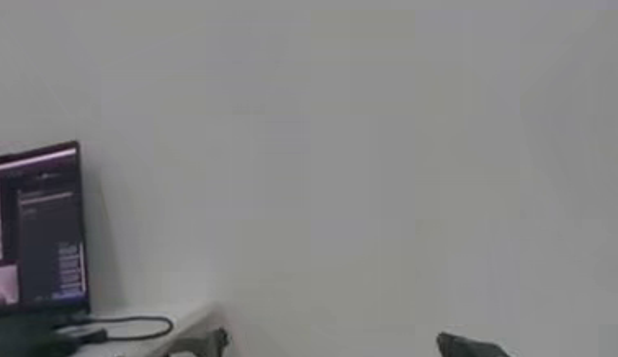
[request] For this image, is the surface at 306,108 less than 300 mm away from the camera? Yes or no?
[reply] no
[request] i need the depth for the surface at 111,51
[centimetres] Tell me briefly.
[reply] Measured from the camera, the surface at 111,51 is 82.4 cm away.
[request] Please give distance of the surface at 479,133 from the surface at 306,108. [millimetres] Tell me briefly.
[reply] The straight-line distance between the surface at 479,133 and the surface at 306,108 is 230 mm.
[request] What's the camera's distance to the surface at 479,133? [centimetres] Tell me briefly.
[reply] From the lens, the surface at 479,133 is about 67.6 cm away.
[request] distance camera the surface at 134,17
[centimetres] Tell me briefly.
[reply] Seen from the camera, the surface at 134,17 lies at a depth of 81.3 cm.
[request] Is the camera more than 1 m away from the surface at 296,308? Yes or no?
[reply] no
